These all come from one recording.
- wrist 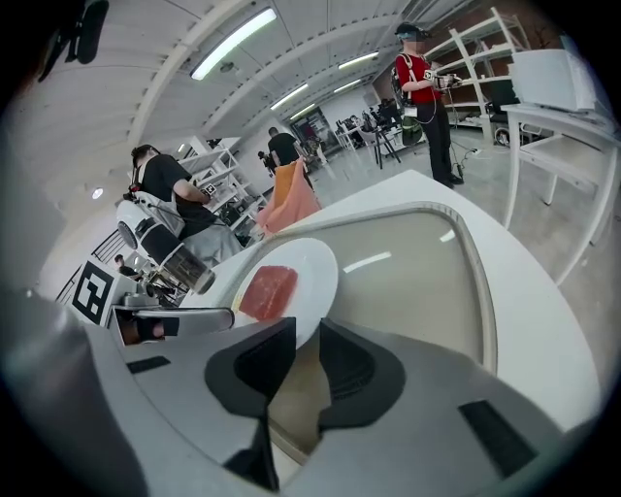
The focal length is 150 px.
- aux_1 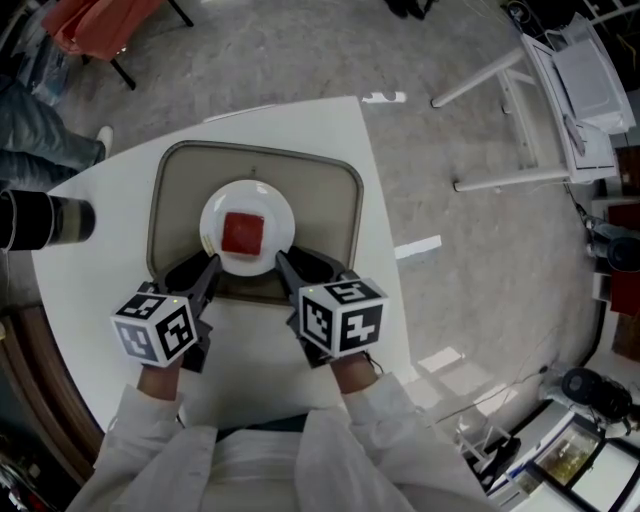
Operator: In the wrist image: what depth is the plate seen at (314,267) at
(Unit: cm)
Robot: approximately 14.8cm
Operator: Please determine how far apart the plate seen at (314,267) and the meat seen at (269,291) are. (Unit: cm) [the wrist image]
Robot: approximately 5.2cm
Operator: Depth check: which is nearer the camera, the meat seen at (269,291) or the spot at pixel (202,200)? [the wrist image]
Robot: the meat seen at (269,291)
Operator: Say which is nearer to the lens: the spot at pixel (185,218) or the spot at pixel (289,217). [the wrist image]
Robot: the spot at pixel (185,218)
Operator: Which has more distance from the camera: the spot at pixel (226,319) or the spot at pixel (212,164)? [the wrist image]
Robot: the spot at pixel (212,164)
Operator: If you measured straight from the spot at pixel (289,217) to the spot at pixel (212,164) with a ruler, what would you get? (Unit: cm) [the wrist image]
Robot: approximately 273.7cm
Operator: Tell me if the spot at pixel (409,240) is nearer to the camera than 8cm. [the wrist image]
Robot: nope
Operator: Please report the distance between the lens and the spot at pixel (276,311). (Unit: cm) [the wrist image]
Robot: approximately 13.6cm
